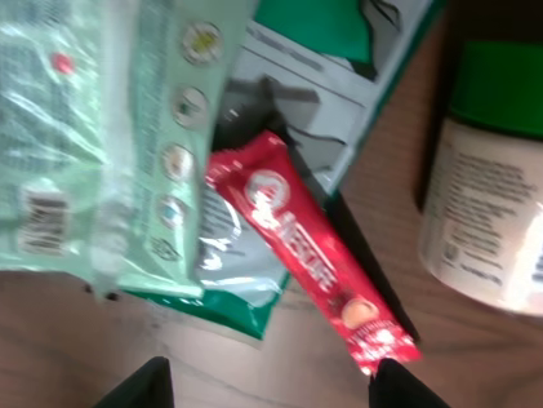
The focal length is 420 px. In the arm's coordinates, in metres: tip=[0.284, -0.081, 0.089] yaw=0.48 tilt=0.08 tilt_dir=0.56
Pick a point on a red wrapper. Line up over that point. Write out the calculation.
Red wrapper: at (253, 176)
Where the gripper would land: (251, 231)
Offset right in the picture ≈ 0.001 m
Offset up in the picture ≈ 0.023 m
Picture right, in the arm's axes = (cos(yaw), sin(yaw)) = (cos(0.48), sin(0.48)) = (0.887, 0.462)
Picture up, in the arm's axes = (-sin(yaw), cos(yaw)) = (-0.462, 0.887)
Move = offset right * picture right + offset up * picture up = 0.001 * (0.887, 0.462) + 0.023 * (-0.462, 0.887) = (-0.010, 0.021) m
Target = tip + move = (0.284, -0.081) + (-0.010, 0.021) = (0.274, -0.060) m
Distance to move = sqrt((-0.010)^2 + 0.021^2) = 0.023 m
Lined up to begin with (within 0.02 m)? 0.023 >= 0.02, so no
